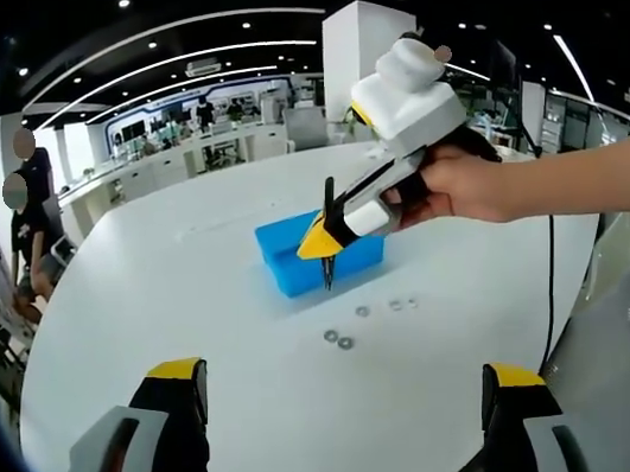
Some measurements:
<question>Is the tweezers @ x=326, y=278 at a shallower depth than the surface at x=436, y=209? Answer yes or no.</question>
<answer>no</answer>
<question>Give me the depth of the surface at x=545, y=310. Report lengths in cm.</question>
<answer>~21.9 cm</answer>
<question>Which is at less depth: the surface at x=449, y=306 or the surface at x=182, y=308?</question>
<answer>the surface at x=449, y=306</answer>
